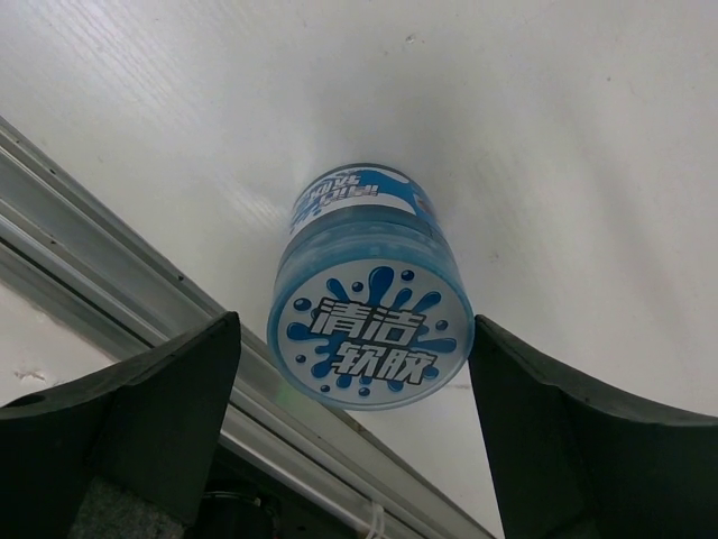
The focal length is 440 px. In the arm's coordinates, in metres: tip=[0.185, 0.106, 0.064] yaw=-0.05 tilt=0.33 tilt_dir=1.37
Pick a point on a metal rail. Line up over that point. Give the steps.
Metal rail: at (113, 236)
Where the gripper would land: (351, 322)
Offset right in the image: about -0.103 m
Offset up in the image: about 0.006 m
Image right, in the arm's axes = (cos(yaw), sin(yaw)) = (cos(-0.05), sin(-0.05)) = (0.999, -0.050)
Image up, in the arm's axes = (-sin(yaw), cos(yaw)) = (0.050, 0.999)
Move = offset right * image right + offset up * image up = -0.103 * (0.999, -0.050) + 0.006 * (0.050, 0.999) = (-0.103, 0.011) m
Goal = tip + move = (0.185, 0.106) + (-0.103, 0.011) = (0.082, 0.117) m
Length of the move = sqrt((-0.103)^2 + 0.011^2) = 0.104 m
Already lined up (within 0.02 m)? 0.104 >= 0.02, so no
